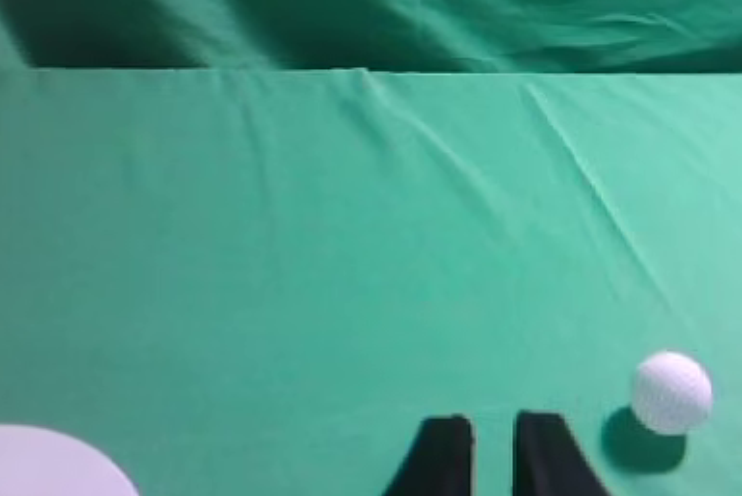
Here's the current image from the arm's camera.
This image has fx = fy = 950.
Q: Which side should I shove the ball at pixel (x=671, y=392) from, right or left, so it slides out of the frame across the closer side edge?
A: left
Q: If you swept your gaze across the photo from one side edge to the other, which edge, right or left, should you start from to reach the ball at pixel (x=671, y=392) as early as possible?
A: right
